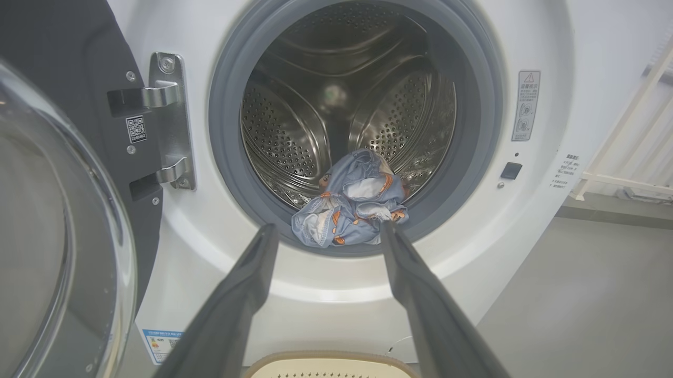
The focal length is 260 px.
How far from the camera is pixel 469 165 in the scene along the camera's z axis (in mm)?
312

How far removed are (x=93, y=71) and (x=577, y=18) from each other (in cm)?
39.1

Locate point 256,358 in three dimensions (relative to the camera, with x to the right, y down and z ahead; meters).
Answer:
(-0.129, 0.295, 0.426)

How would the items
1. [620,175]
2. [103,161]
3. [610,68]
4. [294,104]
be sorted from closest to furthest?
1. [103,161]
2. [610,68]
3. [294,104]
4. [620,175]

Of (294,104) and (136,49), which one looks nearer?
(136,49)

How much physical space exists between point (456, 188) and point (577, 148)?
145mm

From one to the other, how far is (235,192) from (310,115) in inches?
13.37

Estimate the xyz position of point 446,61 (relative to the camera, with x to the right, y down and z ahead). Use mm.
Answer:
(124, -135, 281)

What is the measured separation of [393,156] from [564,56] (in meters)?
0.42

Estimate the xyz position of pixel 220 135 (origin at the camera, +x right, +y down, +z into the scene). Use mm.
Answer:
(-114, -48, 258)

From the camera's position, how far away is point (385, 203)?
351 millimetres

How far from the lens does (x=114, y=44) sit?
6.41 inches

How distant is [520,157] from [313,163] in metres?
0.43

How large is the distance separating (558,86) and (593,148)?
9.8cm

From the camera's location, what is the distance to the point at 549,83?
0.878 ft

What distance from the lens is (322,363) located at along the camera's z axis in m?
0.38

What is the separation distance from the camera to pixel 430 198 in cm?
35.7

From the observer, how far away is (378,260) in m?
0.37

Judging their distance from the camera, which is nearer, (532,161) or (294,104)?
(532,161)

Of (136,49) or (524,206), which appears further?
(524,206)

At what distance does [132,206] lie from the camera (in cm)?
20.9

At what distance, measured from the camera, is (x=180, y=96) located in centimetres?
23.4

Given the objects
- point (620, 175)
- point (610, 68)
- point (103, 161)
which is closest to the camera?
point (103, 161)
